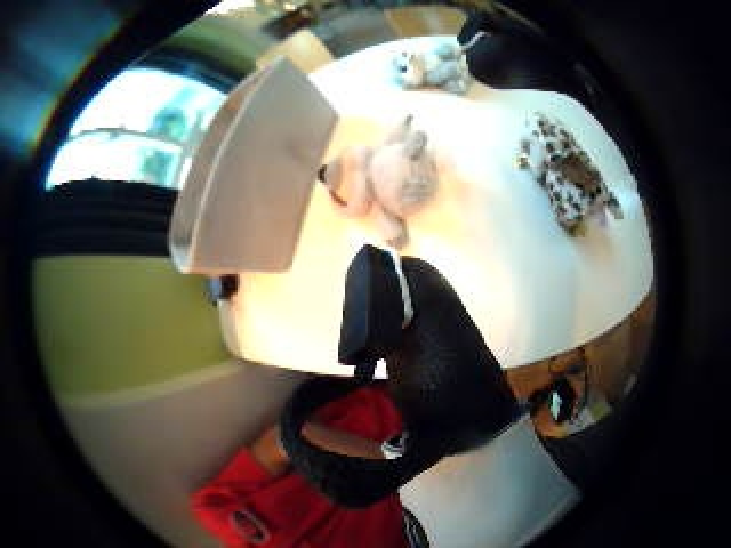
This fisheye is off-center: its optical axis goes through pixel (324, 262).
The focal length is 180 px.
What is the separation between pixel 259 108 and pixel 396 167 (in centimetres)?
18.3

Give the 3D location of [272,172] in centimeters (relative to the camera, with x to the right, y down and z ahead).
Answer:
(-7.1, -12.4, 22.2)

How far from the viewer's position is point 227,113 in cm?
29.7

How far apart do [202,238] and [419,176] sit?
24.8 cm

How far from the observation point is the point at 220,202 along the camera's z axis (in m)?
0.185

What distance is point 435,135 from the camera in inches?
7.09

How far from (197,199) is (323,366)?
0.435 metres

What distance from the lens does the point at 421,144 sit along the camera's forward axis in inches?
5.27

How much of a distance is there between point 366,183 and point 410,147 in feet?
0.191

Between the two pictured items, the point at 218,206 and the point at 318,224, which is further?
the point at 318,224

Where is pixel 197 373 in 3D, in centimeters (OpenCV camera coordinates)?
(-34.6, 30.4, 36.1)

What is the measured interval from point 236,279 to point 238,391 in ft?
0.947

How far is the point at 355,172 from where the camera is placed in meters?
0.174

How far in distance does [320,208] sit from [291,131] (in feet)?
0.419

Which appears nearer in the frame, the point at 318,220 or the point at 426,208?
the point at 426,208

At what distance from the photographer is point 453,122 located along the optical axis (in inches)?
6.46

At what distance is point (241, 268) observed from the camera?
23.7 cm

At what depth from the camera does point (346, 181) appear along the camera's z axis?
180 mm

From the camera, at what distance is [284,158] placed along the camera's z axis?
0.742 feet

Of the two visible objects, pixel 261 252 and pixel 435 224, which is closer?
pixel 435 224

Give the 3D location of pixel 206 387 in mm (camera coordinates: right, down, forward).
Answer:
(-269, 285, 298)
